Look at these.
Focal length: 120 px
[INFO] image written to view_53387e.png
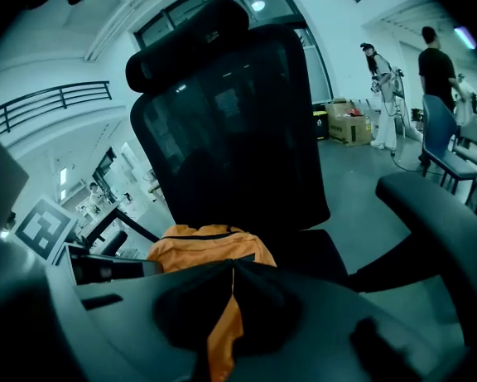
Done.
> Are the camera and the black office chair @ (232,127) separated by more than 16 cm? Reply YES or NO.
YES
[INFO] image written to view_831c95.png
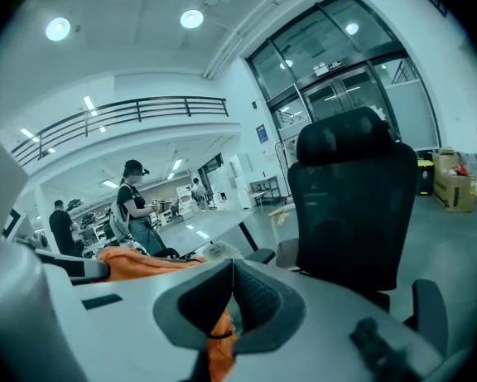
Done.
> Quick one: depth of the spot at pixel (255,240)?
Looks like 193.7 cm.
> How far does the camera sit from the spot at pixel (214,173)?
It's about 503.7 cm away.
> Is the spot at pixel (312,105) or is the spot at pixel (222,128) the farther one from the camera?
That's the spot at pixel (222,128).
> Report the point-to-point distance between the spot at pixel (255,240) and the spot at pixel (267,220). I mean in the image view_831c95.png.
Straight line: 76.9 cm.
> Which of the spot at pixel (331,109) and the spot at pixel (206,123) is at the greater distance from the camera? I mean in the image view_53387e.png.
the spot at pixel (331,109)
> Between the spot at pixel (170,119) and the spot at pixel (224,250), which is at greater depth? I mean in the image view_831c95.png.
It would be the spot at pixel (170,119).
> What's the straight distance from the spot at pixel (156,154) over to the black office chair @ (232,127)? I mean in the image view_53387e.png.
They're about 23.9 cm apart.
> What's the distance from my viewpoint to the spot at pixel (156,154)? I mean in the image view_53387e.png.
Its depth is about 32.3 cm.
